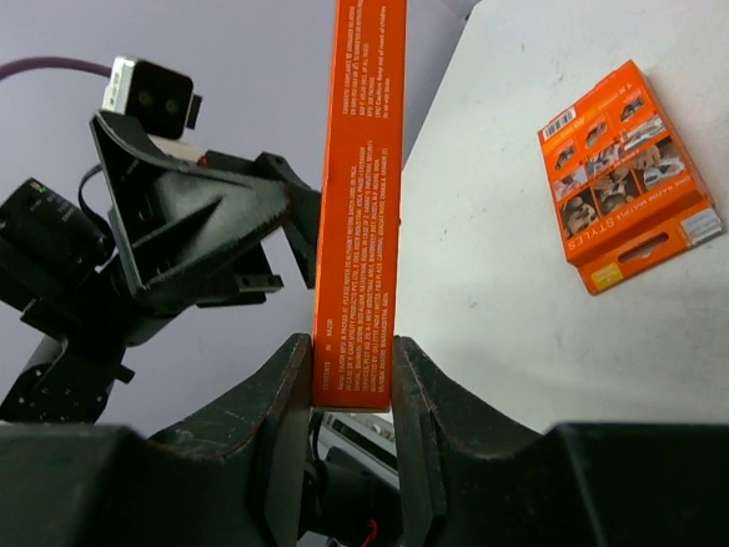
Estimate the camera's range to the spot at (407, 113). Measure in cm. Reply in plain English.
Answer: The camera is separated from the spot at (407, 113) by 84.5 cm.
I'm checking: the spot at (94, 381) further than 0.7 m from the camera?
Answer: No.
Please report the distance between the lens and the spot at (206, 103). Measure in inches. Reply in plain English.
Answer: In this image, the depth of the spot at (206, 103) is roughly 27.0 in.
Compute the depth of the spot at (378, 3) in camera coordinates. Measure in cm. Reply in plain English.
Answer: In this image, the depth of the spot at (378, 3) is roughly 15.6 cm.
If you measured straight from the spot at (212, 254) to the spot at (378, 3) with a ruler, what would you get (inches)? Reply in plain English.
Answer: The spot at (378, 3) lies at a distance from the spot at (212, 254) of about 4.6 in.
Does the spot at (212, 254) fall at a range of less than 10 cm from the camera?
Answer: No.
